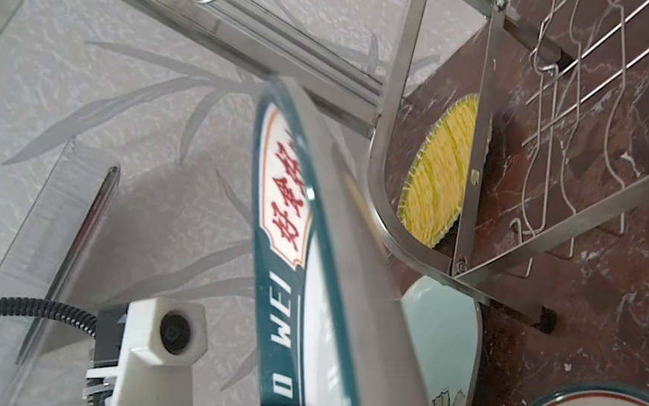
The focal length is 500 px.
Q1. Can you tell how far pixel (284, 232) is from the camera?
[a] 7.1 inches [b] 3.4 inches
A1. [a] 7.1 inches

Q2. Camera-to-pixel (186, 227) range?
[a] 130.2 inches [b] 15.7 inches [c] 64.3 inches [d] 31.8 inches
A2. [d] 31.8 inches

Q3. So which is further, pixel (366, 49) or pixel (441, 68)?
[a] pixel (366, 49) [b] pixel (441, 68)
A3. [a] pixel (366, 49)

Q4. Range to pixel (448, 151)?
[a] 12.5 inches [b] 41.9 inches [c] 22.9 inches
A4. [c] 22.9 inches

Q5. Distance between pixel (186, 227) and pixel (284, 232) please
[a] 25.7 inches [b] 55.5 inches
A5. [a] 25.7 inches

